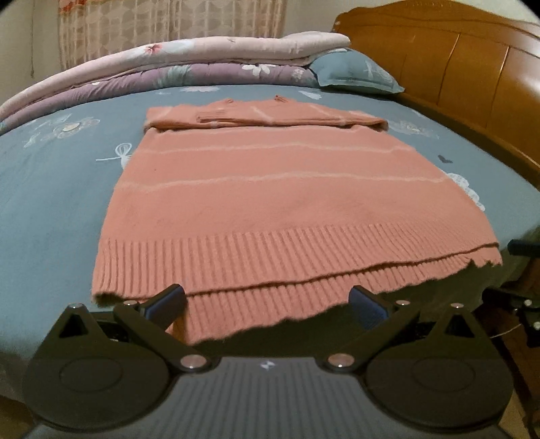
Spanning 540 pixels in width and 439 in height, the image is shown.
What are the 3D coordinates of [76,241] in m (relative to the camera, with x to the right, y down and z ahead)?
(-0.170, 0.012, 0.177)

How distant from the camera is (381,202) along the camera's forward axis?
24.6 cm

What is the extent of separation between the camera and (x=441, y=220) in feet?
0.764

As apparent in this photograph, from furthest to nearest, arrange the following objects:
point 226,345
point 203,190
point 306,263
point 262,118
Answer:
point 262,118 → point 203,190 → point 306,263 → point 226,345

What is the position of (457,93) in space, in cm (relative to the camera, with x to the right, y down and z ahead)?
(74.2, -52.3, 65.7)

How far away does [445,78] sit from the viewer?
2.278 feet

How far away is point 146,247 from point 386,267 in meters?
0.186

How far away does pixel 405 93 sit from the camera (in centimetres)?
92.8

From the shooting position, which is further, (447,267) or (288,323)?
(447,267)

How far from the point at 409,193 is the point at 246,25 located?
2.589 metres

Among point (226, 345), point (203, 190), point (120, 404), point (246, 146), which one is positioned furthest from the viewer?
point (246, 146)

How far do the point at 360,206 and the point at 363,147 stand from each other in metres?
0.179

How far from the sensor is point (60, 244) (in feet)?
0.560

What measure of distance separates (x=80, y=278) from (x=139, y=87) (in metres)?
0.968

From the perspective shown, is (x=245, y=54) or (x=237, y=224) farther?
(x=245, y=54)

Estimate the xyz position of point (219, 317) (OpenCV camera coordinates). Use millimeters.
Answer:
(-29, 54, 142)

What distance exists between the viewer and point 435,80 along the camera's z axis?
742mm

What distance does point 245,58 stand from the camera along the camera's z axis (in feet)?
2.914

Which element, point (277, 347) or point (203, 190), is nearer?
point (277, 347)

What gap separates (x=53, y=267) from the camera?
0.496 feet

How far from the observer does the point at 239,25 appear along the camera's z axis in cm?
187.6

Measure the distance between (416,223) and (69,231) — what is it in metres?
0.343

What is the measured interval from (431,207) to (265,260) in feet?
0.705
